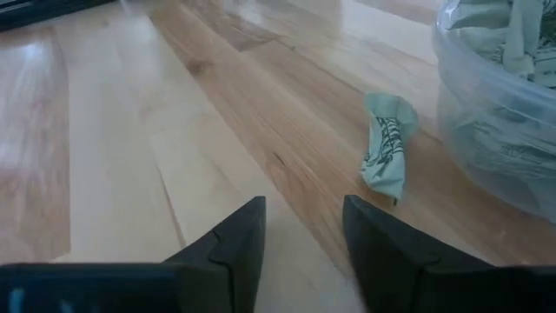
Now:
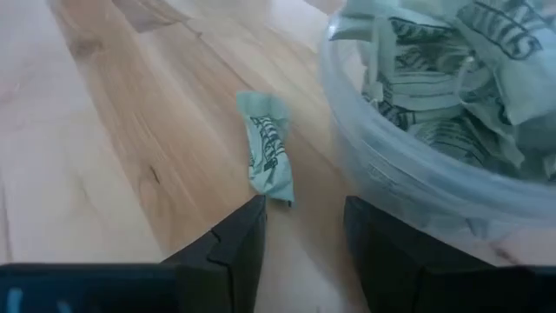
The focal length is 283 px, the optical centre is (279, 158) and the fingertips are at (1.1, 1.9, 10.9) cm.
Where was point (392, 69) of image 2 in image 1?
[536, 44]
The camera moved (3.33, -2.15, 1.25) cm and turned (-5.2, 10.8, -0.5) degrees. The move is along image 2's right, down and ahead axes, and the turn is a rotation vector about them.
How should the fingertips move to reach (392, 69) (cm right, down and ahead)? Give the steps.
Match in image 1: (536, 44)
Lens distortion: small
Without the rotation = (536, 44) rotated by (5.2, -10.8, 0.5) degrees = (460, 33)
Parallax in x = 460 − 392 = 68 px
Pixels from centre = 460 − 279 = 181 px
Depth = (focal length × move right − pixels from centre × move ahead) / parallax = (283 × 3.33 − 181 × 1.25) / 68 = (942.39 − 226.25) / 68 = 716.14 / 68 = 10.5 cm
Right of the camera = (x − centre x) × depth / focal length = (392 − 279) × 10.5 / 283 = 4.2 cm
Down from the camera = (y − centre y) × depth / focal length = (69 − 158) × 10.5 / 283 = -3.3 cm
Offset = (right, down, depth) − fingertips = (4.2, -3.3, 10.5) − (1.1, 1.9, 10.9) = (3.1, -5.2, -0.4) cm
If I closed now, would that point be between the fingertips? no
